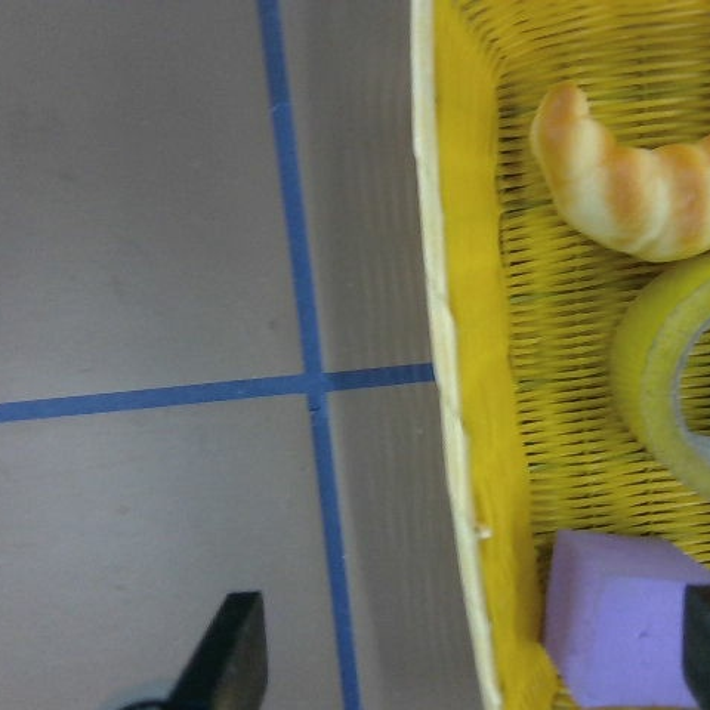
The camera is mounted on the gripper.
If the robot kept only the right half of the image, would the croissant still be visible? yes
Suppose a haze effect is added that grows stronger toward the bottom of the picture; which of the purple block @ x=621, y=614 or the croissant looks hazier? the purple block
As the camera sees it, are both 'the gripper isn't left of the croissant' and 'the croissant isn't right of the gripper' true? no
